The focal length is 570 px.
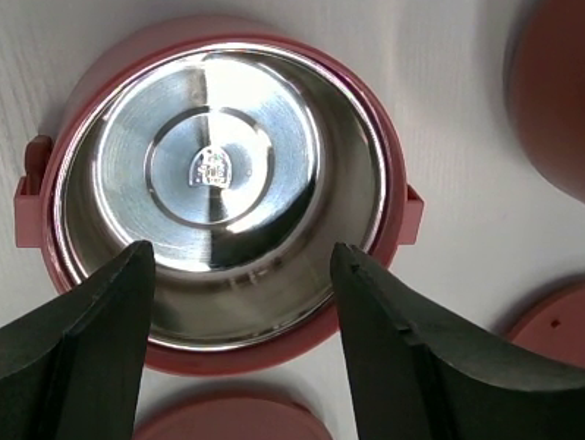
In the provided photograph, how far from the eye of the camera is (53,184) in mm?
196

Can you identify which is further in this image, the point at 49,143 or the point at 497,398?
the point at 49,143

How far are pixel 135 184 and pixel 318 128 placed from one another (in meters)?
0.09

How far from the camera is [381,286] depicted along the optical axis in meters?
0.11

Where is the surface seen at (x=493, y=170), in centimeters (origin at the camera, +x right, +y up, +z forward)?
(11.2, 2.8, 32.5)

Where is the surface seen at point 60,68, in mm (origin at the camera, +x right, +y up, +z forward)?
(-100, 65, 236)

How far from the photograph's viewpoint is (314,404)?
14.25 inches

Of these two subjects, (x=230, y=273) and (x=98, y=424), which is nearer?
(x=98, y=424)

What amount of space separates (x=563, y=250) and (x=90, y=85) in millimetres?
299

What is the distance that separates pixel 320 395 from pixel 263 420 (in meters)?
0.04

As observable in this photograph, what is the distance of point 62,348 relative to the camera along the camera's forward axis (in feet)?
0.26

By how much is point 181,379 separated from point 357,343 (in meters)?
0.22

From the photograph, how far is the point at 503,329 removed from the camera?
15.03 inches

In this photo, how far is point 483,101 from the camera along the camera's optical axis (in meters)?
0.30

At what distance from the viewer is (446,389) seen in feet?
0.23

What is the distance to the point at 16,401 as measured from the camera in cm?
6.2

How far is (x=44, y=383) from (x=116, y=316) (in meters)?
0.04

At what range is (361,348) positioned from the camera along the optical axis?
11.9 centimetres

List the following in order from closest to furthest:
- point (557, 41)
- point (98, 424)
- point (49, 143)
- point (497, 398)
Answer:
point (497, 398) → point (98, 424) → point (49, 143) → point (557, 41)

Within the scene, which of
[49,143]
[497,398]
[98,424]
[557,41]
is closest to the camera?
[497,398]

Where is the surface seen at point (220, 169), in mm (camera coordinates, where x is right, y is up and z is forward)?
(-35, 25, 273)

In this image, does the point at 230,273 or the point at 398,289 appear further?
the point at 230,273

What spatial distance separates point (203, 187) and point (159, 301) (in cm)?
5.8
